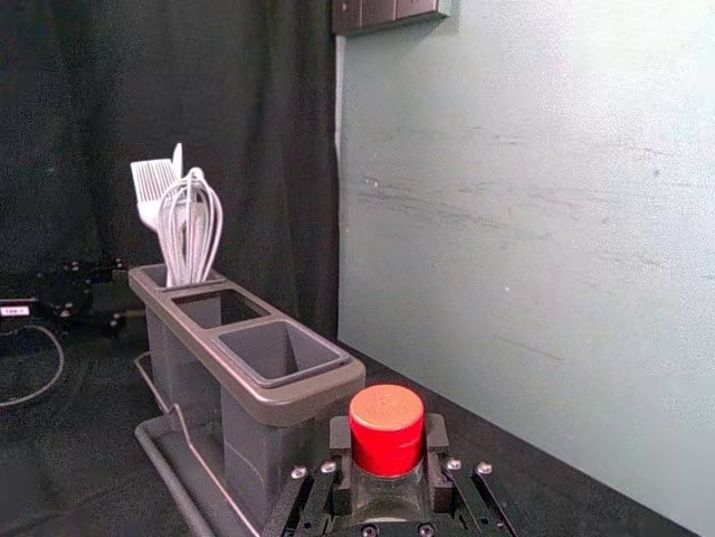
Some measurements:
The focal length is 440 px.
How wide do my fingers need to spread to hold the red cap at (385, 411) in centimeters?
around 2.3 centimeters
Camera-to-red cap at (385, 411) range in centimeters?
around 14.3 centimeters
